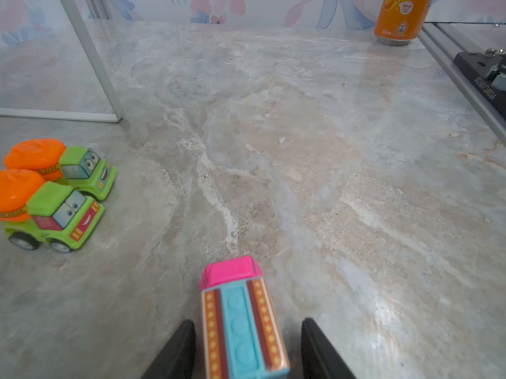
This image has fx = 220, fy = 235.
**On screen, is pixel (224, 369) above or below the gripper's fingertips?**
Below

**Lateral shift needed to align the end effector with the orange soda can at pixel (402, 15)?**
Right: 20.0 cm

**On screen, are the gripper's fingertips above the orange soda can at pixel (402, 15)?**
No

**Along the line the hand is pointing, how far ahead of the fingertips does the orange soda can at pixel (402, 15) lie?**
~28.7 cm

